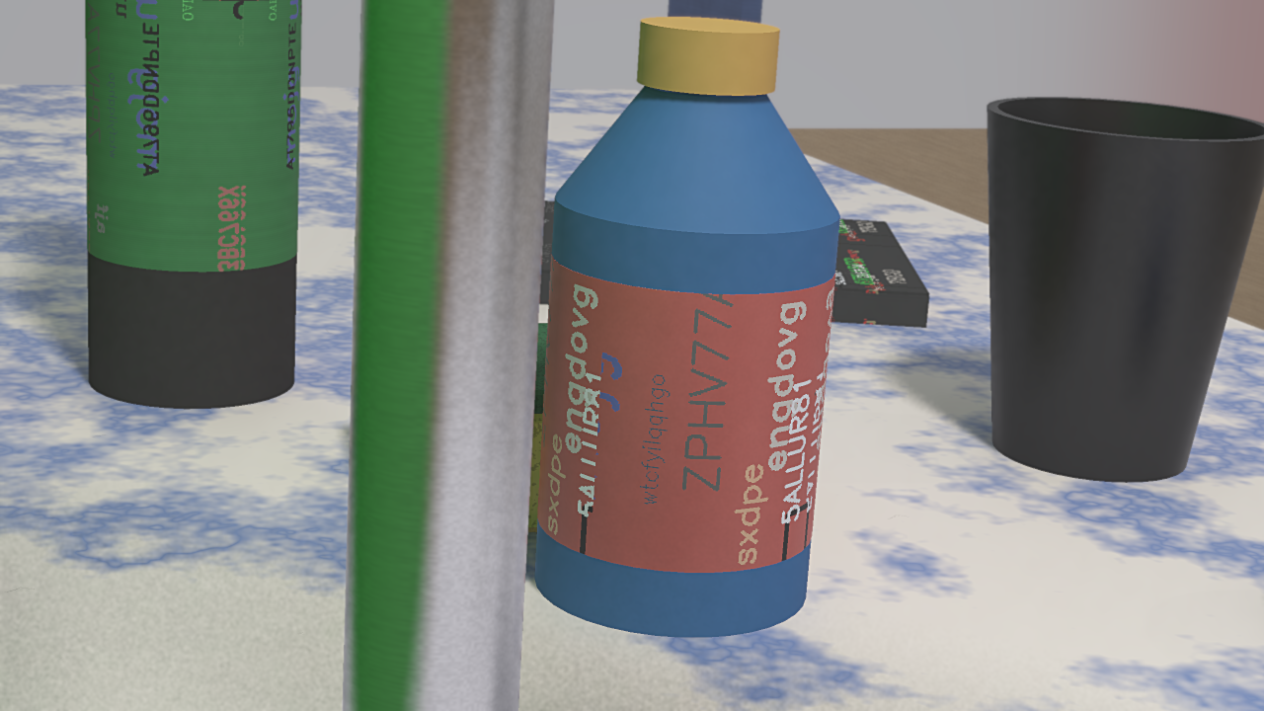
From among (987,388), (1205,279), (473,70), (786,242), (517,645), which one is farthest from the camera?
(987,388)

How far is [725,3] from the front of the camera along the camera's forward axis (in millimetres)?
3311

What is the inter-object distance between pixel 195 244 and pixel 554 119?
0.604 meters

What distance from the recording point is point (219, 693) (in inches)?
15.48

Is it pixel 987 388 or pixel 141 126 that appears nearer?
pixel 141 126

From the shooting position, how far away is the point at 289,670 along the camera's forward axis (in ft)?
1.331

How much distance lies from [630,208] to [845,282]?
32.0 centimetres

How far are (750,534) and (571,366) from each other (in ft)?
0.173

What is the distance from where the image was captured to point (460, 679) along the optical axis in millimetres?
197

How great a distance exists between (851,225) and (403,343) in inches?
25.83

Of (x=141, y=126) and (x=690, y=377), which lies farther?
(x=141, y=126)

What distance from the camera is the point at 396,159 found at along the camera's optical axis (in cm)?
18.4

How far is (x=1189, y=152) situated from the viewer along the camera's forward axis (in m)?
0.524

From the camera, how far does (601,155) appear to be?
0.429 meters

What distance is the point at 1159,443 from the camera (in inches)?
21.96

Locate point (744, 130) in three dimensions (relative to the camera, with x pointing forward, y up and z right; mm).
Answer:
(422, 47, 23)

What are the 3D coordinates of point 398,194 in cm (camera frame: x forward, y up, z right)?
(18.4, 1.5, -2.1)
